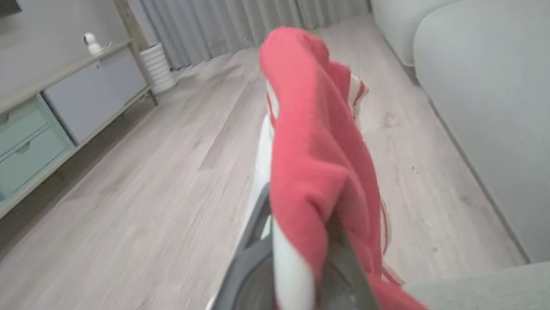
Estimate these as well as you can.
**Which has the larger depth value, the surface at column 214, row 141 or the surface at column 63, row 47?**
surface at column 63, row 47

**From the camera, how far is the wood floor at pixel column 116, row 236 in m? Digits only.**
1.37

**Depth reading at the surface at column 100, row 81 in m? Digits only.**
2.25

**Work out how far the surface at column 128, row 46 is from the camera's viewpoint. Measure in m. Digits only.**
2.60

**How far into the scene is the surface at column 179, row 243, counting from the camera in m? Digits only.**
1.20

